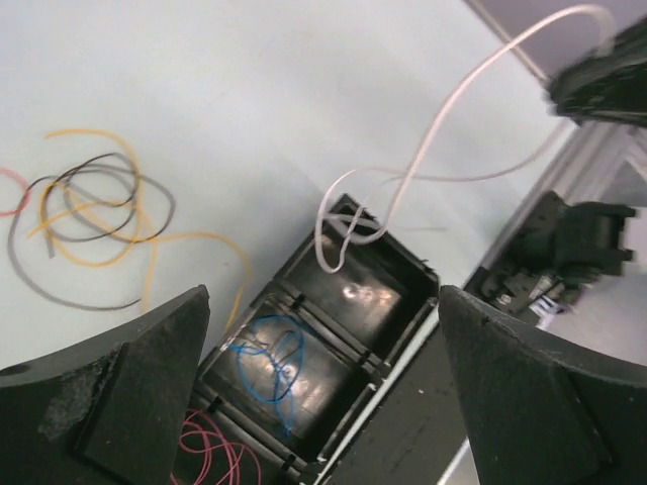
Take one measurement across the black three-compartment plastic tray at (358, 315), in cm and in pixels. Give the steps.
Real size ≈ 24.9 cm
Edges: (244, 441), (389, 234)
Size in pixels = √((389 - 244)² + (441 - 234)²) = 253 px
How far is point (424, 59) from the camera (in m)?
0.559
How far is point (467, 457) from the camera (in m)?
0.502
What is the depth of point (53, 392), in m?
0.064
